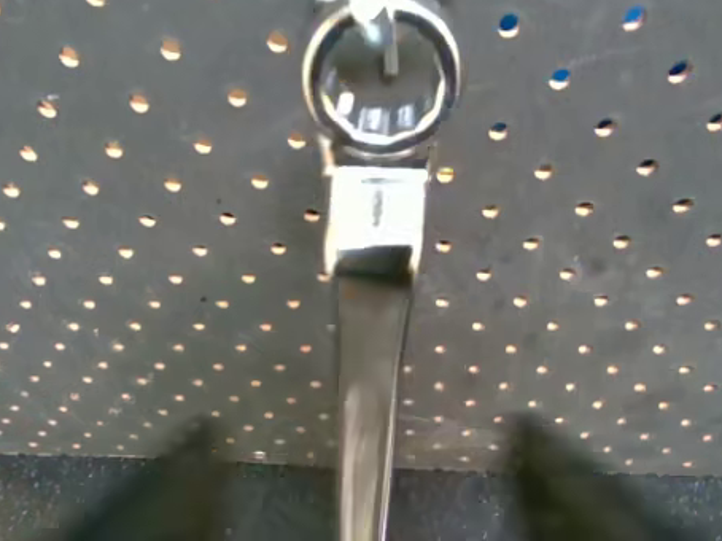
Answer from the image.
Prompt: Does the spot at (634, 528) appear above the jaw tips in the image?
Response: no

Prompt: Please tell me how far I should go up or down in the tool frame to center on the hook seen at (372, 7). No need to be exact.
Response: up 7 cm

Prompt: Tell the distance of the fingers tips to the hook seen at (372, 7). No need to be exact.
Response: 9 cm

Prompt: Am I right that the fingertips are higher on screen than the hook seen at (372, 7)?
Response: no

